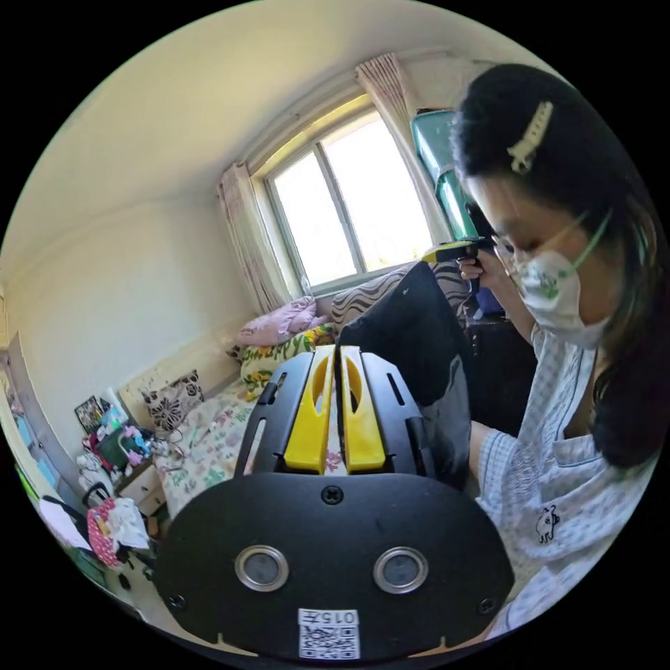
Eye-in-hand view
Comparing how far the spot at pixel column 490, row 356 and the spot at pixel column 237, row 195 are from the camera, the farther is the spot at pixel column 237, row 195.
The distance from the spot at pixel column 259, row 326 to the spot at pixel column 237, row 195 is 5.4ft.
Of the two, the spot at pixel column 259, row 326 and the spot at pixel column 206, row 419, the farther is the spot at pixel column 259, row 326.
Comparing the spot at pixel column 202, row 257 and the spot at pixel column 171, row 278, the smaller distance from the camera belongs to the spot at pixel column 171, row 278.
The range from the camera to the spot at pixel column 285, row 329 is 5.4ft.
The spot at pixel column 171, row 278 lies at a distance from the spot at pixel column 202, row 257 of about 1.7ft.
The Euclidean distance from the spot at pixel column 206, row 419 to the spot at pixel column 490, row 356 measures 6.8ft.
